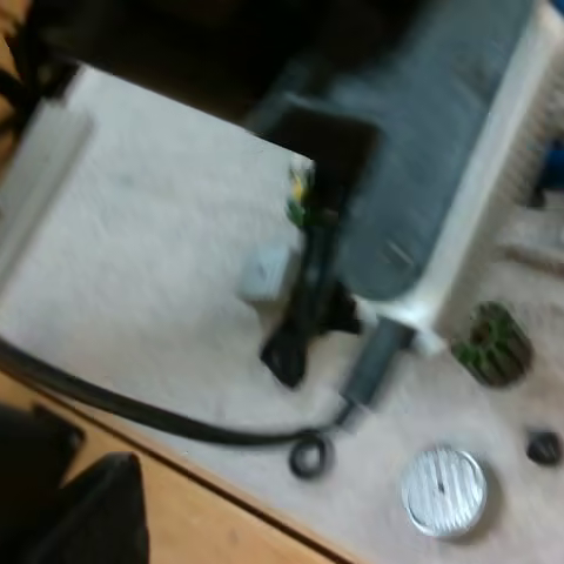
From the lens, the silver disc located at <443, 491> is about 15 inches away.
The width across the silver disc located at <443, 491> works out to 2 inches.
